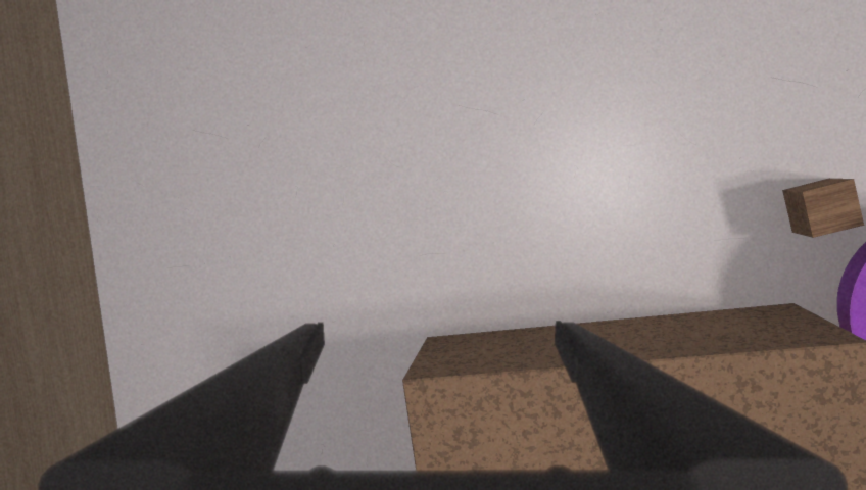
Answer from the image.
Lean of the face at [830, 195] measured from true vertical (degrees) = 90
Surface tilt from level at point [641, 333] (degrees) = 90
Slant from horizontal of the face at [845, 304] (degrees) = 87
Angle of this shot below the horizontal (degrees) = 78
